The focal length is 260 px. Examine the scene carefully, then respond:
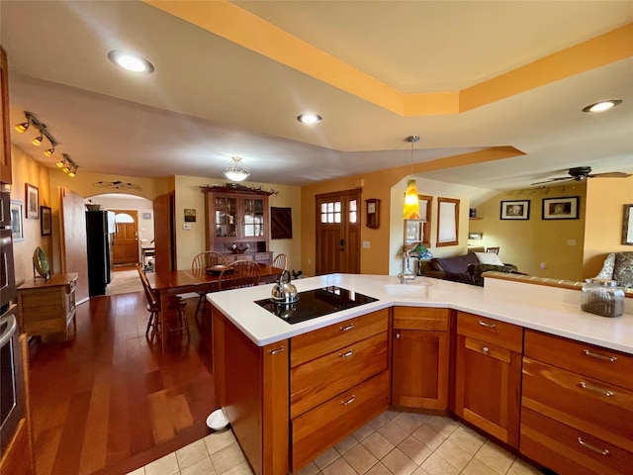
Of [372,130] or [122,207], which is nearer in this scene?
[372,130]

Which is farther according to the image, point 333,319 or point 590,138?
point 590,138

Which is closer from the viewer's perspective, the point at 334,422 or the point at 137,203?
the point at 334,422

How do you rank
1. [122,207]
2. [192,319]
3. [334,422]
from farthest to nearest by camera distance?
[122,207] > [192,319] > [334,422]

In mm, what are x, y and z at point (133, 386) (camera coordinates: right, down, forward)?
(-1555, 1262, 2207)

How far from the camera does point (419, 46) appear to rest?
50.7 inches

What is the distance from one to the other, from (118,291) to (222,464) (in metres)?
5.04

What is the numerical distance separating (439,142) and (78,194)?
5.41 m

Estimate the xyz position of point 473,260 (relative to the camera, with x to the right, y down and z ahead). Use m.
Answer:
(3.17, 0.47, 5.26)

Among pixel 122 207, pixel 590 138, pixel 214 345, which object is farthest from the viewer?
pixel 122 207

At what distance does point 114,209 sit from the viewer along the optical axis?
332 inches

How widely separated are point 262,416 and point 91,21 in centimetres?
176

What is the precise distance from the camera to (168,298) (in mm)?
3156

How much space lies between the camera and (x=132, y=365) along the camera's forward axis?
2521 mm

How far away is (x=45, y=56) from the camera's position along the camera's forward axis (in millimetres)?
1140

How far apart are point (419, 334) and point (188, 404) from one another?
1825 millimetres

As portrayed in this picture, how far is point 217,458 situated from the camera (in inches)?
61.0

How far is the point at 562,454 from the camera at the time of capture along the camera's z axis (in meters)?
1.35

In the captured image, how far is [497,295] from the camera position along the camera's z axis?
1945 millimetres

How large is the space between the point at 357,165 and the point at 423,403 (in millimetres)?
3223

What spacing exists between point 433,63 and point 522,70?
1.66ft

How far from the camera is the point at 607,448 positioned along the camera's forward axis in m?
1.23

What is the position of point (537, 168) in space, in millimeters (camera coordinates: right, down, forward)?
(3213, -999, 3785)
